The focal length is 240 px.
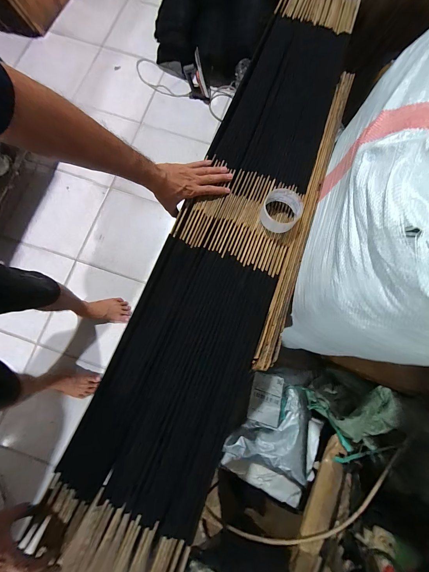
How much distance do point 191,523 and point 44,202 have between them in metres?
1.375

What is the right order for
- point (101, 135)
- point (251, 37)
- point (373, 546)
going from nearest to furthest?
point (101, 135) < point (373, 546) < point (251, 37)

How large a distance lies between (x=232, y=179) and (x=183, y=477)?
0.618m

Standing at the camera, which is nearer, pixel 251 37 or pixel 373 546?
pixel 373 546

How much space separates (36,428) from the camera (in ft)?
3.464

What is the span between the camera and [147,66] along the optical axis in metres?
1.290

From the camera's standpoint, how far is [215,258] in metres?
0.514

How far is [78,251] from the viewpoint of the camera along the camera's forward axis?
45.08 inches

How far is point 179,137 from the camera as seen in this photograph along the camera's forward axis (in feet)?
4.093

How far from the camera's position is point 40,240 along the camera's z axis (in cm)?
114.6

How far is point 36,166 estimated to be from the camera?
46.40 inches

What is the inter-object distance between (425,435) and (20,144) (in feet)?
3.306

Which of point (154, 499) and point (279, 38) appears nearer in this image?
point (154, 499)

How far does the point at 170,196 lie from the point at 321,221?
0.314 metres

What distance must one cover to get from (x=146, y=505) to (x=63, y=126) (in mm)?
620

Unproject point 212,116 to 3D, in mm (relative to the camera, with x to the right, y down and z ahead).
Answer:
(-9, -912, 1214)

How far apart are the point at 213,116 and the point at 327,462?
4.937 ft

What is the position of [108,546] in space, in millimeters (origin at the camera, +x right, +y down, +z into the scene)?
(-181, 442, 435)

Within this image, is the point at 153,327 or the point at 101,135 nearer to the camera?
the point at 101,135

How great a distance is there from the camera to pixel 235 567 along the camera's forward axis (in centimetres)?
60.3

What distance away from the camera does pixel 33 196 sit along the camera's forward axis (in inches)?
47.93

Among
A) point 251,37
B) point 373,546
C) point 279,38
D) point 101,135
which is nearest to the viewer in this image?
point 101,135

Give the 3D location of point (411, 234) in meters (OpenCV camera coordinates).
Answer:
(0.212, -0.057, 0.249)
